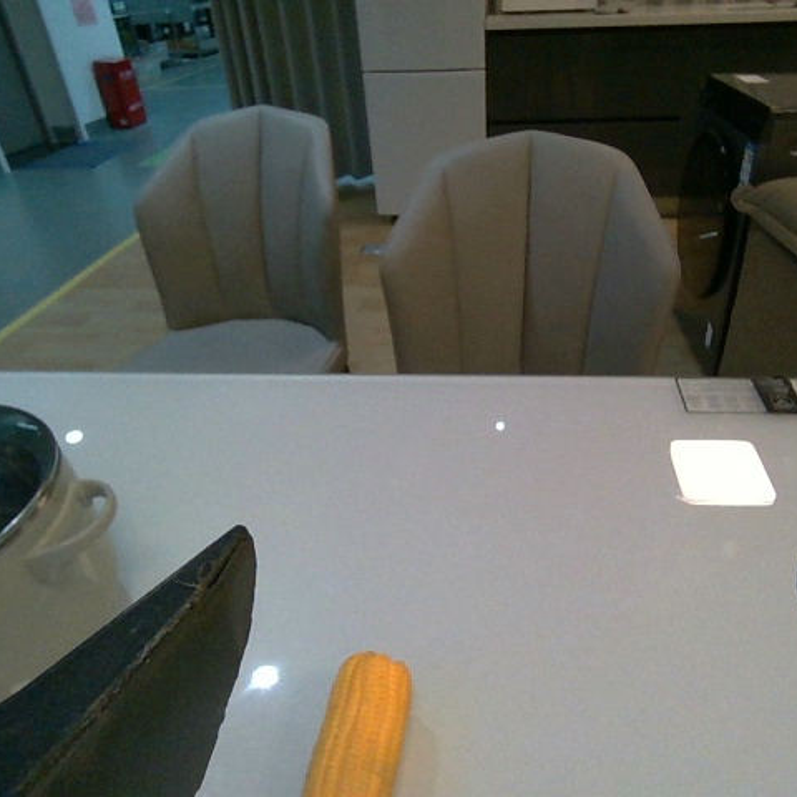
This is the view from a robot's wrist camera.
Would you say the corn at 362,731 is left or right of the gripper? Left
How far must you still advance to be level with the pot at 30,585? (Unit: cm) ~21.4 centimetres
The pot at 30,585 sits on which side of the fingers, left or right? Left
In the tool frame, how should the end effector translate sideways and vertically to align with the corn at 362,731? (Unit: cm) Left by 7.2 centimetres; down by 28.4 centimetres
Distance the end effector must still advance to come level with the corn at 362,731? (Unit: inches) ~6.3 inches
